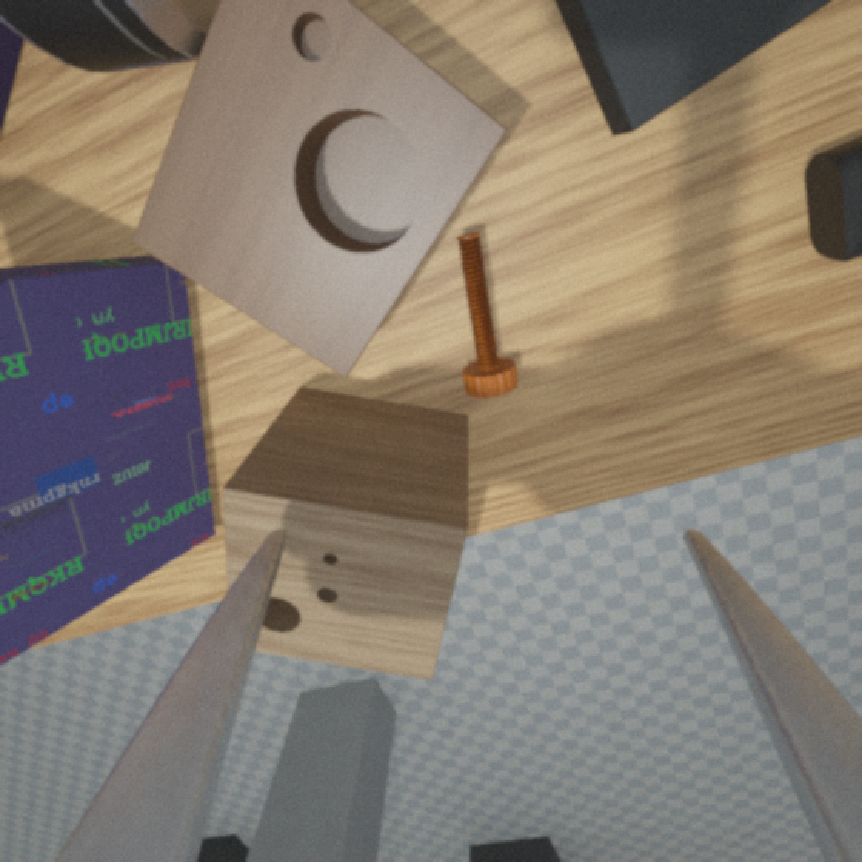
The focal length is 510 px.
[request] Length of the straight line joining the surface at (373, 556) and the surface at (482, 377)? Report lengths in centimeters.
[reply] 7
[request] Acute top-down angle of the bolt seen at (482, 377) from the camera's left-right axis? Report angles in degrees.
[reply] 79
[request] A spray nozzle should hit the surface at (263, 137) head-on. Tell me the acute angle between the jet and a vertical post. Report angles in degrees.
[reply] 0
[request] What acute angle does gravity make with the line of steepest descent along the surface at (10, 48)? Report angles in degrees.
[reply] 0
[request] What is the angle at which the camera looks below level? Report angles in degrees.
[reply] 62
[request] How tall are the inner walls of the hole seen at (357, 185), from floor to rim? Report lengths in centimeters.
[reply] 2
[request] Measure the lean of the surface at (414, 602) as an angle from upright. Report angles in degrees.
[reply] 90
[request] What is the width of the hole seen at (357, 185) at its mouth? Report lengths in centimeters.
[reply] 3
